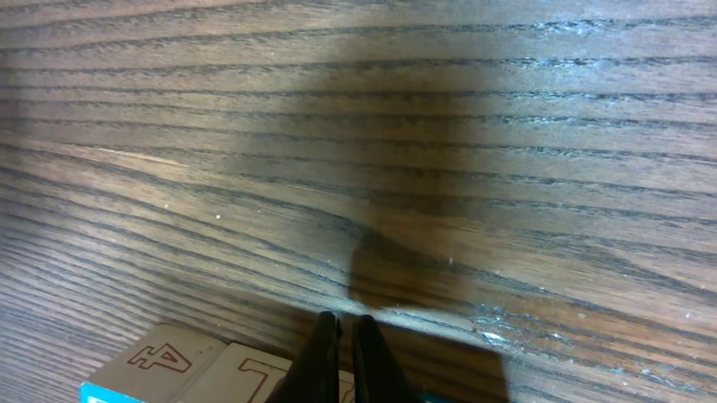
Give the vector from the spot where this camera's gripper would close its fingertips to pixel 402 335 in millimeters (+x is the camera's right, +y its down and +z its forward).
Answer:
(14, 5, 13)

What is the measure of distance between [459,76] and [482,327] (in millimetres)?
68

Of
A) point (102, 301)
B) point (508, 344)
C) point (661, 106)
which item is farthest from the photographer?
point (102, 301)

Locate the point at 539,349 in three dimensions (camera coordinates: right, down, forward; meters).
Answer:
(0.051, 0.041, 0.099)

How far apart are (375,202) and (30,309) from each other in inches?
5.93

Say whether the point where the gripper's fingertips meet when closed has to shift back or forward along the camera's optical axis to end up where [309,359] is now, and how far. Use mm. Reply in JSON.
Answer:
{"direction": "back", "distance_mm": 25}

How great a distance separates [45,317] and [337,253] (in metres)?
0.129

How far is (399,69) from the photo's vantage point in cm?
9.1

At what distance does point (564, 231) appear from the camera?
9.1cm

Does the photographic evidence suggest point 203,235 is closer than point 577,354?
No

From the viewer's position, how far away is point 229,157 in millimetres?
108

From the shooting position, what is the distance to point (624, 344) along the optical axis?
3.67 inches

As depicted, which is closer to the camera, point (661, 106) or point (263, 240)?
point (661, 106)

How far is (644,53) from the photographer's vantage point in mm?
79

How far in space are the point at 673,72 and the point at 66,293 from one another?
20.0 cm

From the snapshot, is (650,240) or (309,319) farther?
(309,319)

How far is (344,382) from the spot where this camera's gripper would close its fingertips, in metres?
0.030

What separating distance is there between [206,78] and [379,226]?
0.065 metres

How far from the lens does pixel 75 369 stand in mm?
148

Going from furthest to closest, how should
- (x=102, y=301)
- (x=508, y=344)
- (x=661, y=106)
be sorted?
1. (x=102, y=301)
2. (x=508, y=344)
3. (x=661, y=106)

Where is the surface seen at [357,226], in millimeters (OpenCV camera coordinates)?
(1, 8, 104)

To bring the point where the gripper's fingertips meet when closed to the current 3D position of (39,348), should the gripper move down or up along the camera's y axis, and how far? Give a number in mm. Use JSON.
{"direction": "down", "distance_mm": 27}

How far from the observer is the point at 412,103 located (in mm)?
92

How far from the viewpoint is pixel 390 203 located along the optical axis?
10.0cm

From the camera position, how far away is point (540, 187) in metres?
0.090

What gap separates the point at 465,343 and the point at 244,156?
8.4 cm

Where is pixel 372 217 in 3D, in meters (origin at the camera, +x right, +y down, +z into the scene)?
(0.005, 0.005, 0.102)
